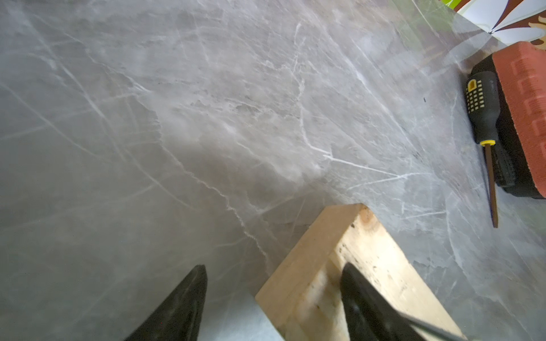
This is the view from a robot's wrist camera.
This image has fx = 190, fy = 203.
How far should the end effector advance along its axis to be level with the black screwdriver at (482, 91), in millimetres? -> 205mm
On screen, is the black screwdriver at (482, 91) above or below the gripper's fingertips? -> above
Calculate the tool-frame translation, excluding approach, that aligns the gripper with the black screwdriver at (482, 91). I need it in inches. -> right 10.9in; up 2.3in
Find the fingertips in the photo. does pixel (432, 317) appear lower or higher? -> lower
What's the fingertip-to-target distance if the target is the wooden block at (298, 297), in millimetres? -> 15mm
